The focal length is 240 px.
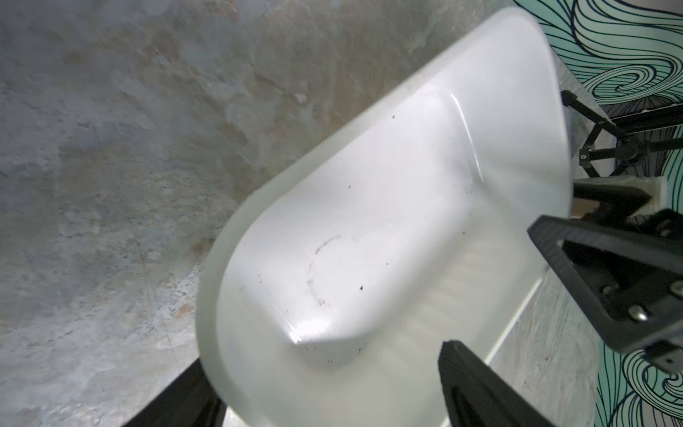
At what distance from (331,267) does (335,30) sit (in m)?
0.161

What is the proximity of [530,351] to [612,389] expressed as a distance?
0.420 meters

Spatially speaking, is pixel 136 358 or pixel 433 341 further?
pixel 433 341

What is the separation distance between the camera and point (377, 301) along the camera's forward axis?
0.190m

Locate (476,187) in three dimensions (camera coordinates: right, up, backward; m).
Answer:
(0.133, 0.027, -0.229)

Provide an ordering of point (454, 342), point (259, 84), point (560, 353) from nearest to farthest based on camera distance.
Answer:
point (454, 342) < point (259, 84) < point (560, 353)

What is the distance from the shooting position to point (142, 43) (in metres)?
0.120

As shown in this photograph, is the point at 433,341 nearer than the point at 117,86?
No

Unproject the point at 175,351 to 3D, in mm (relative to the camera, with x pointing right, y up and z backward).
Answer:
(-87, -68, -130)

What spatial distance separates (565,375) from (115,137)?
65.6 centimetres

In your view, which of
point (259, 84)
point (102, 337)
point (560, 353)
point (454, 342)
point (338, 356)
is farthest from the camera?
point (560, 353)

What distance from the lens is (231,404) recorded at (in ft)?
0.268

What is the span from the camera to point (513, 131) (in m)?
0.189

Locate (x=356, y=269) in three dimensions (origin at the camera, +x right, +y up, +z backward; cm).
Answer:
(1.5, -3.7, -18.0)

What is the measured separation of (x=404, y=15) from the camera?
207 mm

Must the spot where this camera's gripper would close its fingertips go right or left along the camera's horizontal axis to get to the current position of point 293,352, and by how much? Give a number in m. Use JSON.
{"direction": "left", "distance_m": 0.029}

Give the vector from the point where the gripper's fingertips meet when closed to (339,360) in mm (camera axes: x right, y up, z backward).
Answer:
(2, -47, -80)

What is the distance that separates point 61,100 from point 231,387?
138 millimetres

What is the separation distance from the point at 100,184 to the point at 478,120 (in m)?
0.254

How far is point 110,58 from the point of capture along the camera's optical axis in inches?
4.50

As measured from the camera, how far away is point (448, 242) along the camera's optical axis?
0.219m

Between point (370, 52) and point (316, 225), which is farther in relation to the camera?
point (370, 52)

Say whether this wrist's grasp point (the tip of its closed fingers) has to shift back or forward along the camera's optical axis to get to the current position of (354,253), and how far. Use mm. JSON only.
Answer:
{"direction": "forward", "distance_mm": 83}

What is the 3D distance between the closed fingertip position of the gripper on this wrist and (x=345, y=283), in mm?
81

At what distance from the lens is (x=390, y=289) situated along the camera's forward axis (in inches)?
7.68

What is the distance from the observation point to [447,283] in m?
0.208
